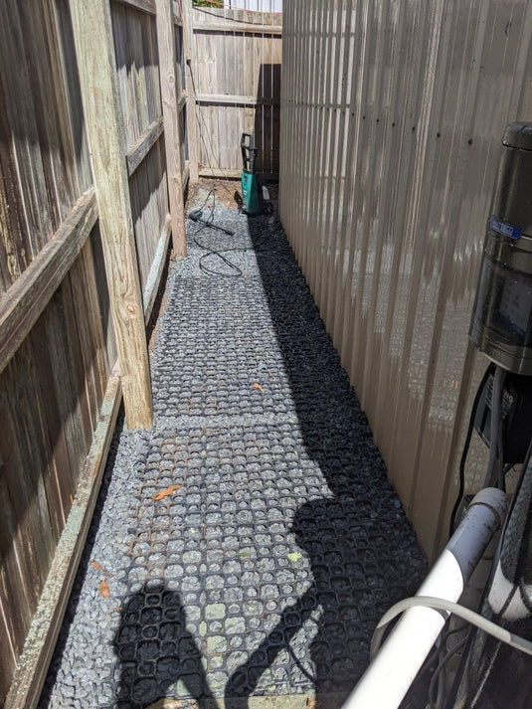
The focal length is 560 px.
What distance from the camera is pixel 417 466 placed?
2.50 metres

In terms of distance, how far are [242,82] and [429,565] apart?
9127 millimetres

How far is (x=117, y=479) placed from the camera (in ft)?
9.65

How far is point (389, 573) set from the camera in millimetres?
2389

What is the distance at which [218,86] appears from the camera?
9.55 meters

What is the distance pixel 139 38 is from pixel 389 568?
4444mm

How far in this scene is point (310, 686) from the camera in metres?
1.93

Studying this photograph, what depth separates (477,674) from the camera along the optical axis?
0.98 meters

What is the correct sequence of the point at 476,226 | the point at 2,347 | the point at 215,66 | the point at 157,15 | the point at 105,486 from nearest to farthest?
the point at 2,347 → the point at 476,226 → the point at 105,486 → the point at 157,15 → the point at 215,66

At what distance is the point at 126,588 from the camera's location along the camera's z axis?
2297mm

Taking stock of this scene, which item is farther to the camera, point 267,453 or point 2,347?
point 267,453

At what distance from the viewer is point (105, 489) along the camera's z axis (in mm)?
2877

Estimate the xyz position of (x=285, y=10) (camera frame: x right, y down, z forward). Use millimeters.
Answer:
(236, -4085, 6609)

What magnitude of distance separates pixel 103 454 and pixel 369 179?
2144mm

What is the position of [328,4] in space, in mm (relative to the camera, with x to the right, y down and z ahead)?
(486, -2717, 4320)

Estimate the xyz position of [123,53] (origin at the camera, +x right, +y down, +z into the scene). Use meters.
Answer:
(-0.97, -2.06, 3.80)

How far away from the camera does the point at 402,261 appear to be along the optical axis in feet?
8.74

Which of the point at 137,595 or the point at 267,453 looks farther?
the point at 267,453

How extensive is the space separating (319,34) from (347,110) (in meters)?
1.38

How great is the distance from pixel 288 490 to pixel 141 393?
103 centimetres

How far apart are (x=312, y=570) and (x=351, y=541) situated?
0.26m

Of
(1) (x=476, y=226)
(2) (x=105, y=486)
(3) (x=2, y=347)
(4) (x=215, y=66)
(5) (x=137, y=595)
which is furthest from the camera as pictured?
(4) (x=215, y=66)

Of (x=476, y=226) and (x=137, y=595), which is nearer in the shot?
(x=476, y=226)
